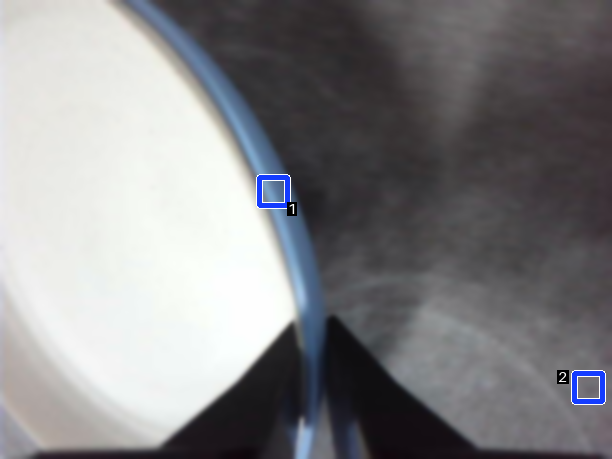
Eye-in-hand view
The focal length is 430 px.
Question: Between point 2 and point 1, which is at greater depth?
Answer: point 2

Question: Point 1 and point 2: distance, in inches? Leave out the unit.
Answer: 4.1

